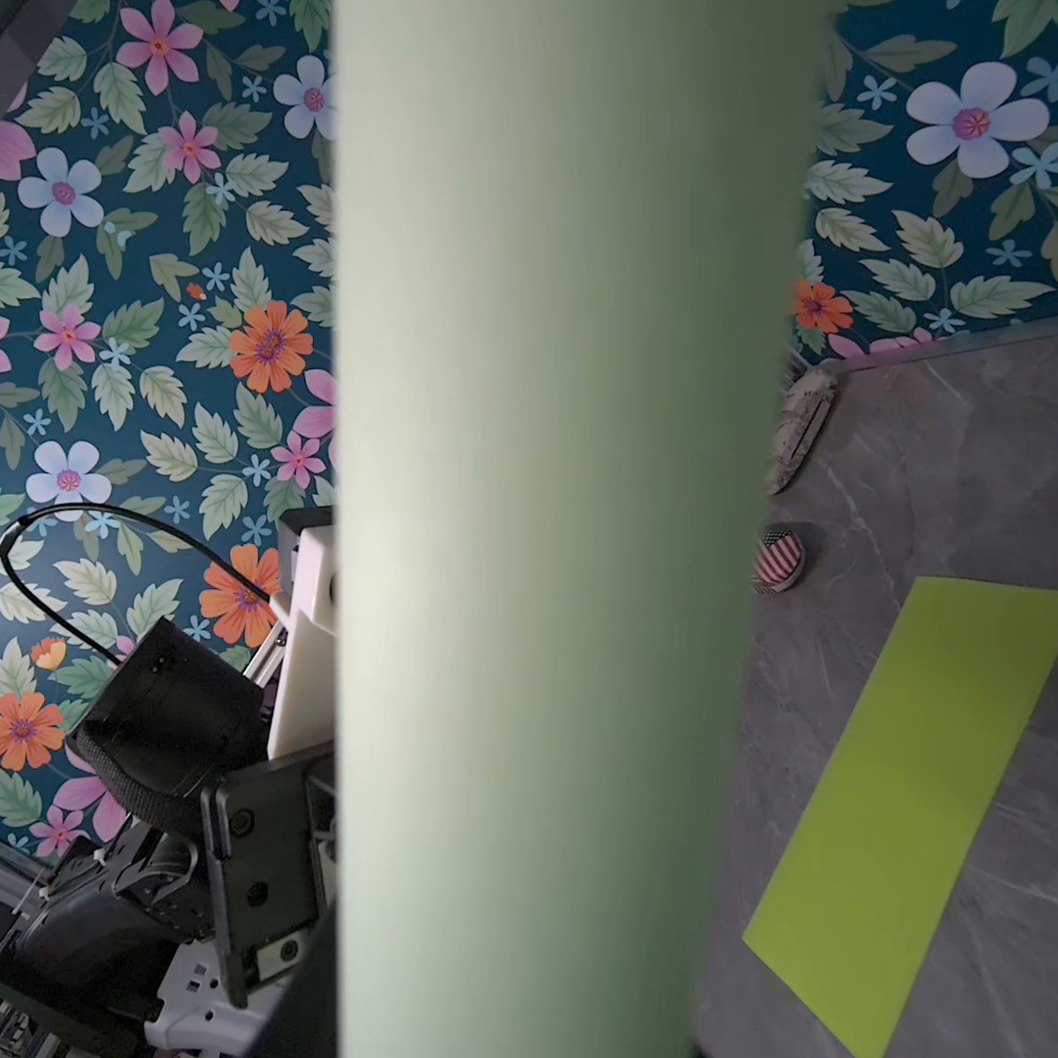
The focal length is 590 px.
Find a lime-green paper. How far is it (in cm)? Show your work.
Position in the image: (862, 883)
Opposite edges: (809, 1006), (992, 584)
Apparent span = sqrt((992 - 809)**2 + (1006 - 584)**2) = 460 px
Actual span ~ 30.1 cm
Distance = focal length * actual span / apparent span = 590 * 30.1 / 460 = 38.6 cm
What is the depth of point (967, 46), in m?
0.410
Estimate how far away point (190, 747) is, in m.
0.246
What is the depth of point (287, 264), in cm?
71.8
